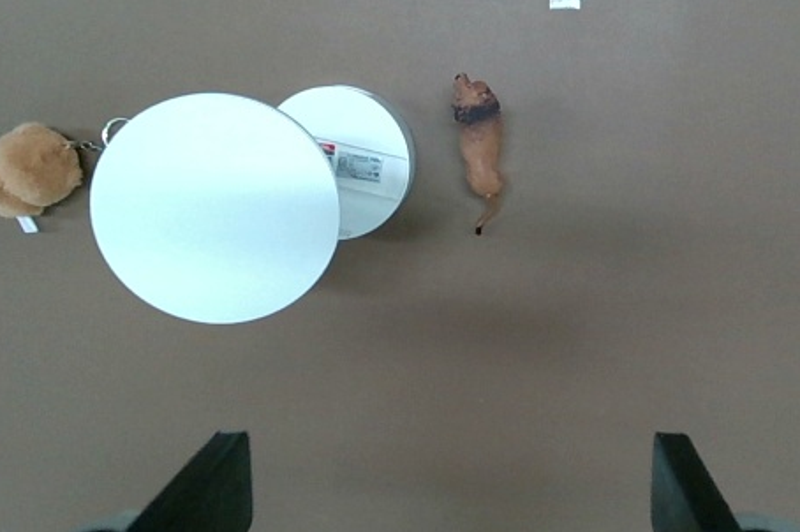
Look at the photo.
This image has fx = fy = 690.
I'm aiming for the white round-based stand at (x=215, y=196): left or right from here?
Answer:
Left.
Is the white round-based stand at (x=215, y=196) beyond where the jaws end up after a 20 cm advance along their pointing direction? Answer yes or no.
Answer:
No.
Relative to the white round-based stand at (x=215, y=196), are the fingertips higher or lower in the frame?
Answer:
Lower.
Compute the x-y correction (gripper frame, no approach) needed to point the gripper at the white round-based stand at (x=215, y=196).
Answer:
12.7 cm left, 4.5 cm up.
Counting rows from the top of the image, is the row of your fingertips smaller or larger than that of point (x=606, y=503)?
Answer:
Smaller.
